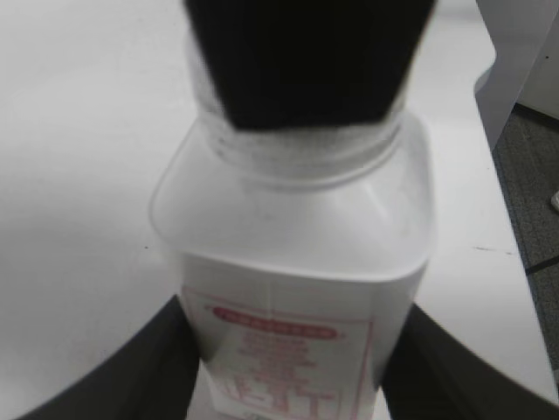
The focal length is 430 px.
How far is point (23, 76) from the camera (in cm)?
27.2
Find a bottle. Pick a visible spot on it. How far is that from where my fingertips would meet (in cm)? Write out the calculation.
Where the fingertips would meet: pixel (289, 322), depth ≈ 12.0 cm
Bottle: pixel (306, 301), depth ≈ 7.8 cm
Forward = object depth − fingertip depth = 7.8 − 12.0 = -4.2 cm
Right of the fingertips ≈ 0.2 cm
Down from the fingertips ≈ -1.6 cm
Distance = √(forward² + right² + down²) = √((-4.2)² + 0.2² + (-1.6)²) = 4.5 cm
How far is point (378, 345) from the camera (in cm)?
9.3
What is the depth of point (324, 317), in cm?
8.0
